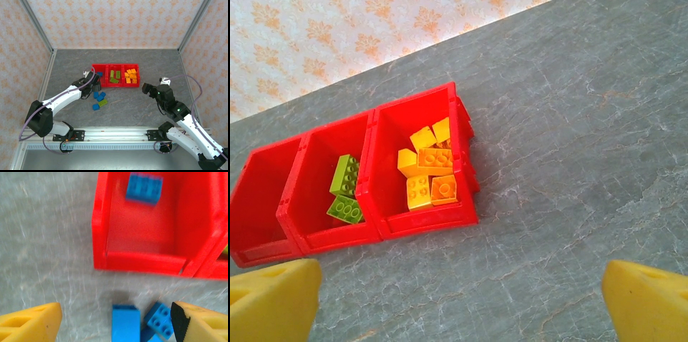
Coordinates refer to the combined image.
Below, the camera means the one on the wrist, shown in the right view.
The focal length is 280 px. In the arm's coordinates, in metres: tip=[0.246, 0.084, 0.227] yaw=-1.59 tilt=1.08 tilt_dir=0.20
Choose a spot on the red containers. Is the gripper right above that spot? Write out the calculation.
Red containers: at (431, 220)
Spot straight below the gripper: (548, 322)
Error right in the image ≈ -0.109 m
Error up in the image ≈ 0.103 m
Image right, in the arm's axes = (cos(yaw), sin(yaw)) = (cos(-1.59), sin(-1.59)) = (-0.019, -1.000)
Image up, in the arm's axes = (-sin(yaw), cos(yaw)) = (1.000, -0.019)
Move = error right × image right + error up × image up = -0.109 × (-0.019, -1.000) + 0.103 × (1.000, -0.019) = (0.105, 0.107) m
Goal = tip + move = (0.246, 0.084) + (0.105, 0.107) = (0.351, 0.191) m
Distance to move = √(0.105² + 0.107²) = 0.150 m
Lined up (within 0.02 m)? 0.150 ≥ 0.02, so no
